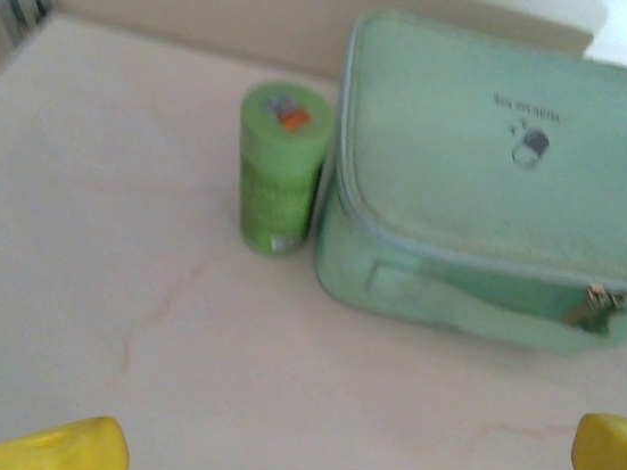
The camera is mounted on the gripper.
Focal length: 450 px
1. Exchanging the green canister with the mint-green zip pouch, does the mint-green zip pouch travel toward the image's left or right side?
left
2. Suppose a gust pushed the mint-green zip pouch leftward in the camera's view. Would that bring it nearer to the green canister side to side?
yes
